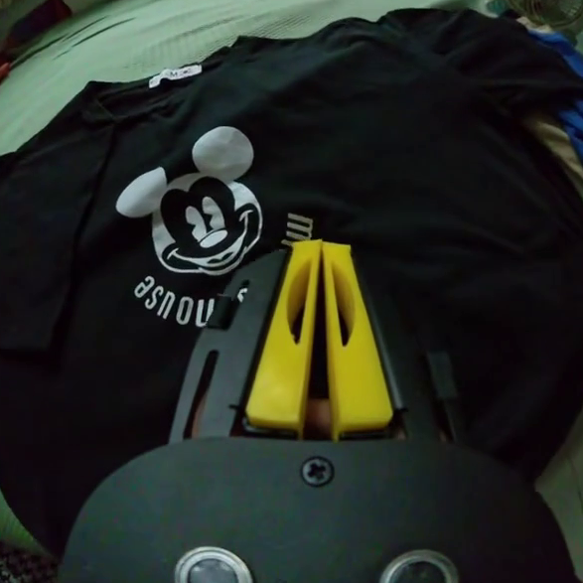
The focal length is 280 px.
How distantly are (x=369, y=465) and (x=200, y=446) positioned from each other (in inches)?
1.40

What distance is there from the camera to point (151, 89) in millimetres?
202

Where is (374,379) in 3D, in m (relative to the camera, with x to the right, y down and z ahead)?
(0.022, 0.025, 0.073)

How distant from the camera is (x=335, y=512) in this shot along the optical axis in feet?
0.145

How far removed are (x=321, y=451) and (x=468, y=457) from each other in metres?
0.032

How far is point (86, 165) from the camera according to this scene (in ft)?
0.609

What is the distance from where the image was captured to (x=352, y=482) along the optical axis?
48 millimetres

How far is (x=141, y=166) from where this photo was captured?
0.189 meters

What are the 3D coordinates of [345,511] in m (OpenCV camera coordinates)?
(0.009, 0.043, 0.044)

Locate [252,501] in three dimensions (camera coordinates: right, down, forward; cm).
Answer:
(-0.8, 4.1, 4.7)

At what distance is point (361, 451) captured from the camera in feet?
0.171

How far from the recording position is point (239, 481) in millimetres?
49

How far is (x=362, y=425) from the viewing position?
6.5 centimetres

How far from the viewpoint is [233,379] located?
2.88 inches
